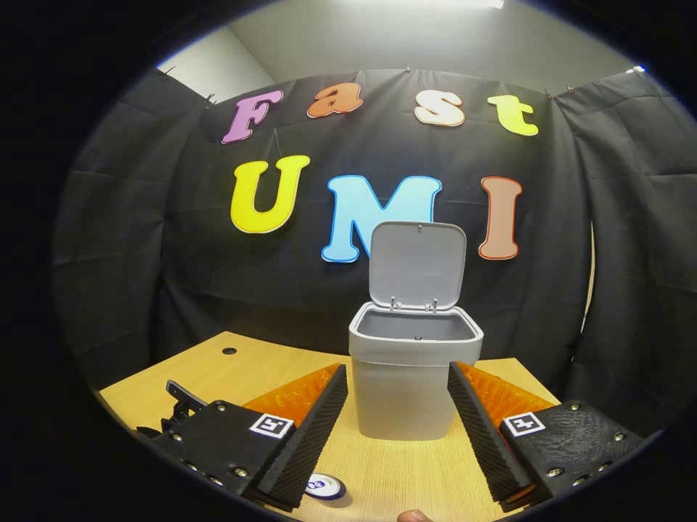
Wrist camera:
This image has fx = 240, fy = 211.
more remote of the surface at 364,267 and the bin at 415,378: The surface at 364,267
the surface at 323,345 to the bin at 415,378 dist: 51.5cm
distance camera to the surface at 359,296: 68.3cm
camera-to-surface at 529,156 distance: 53.0cm
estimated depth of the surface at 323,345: 74.0cm
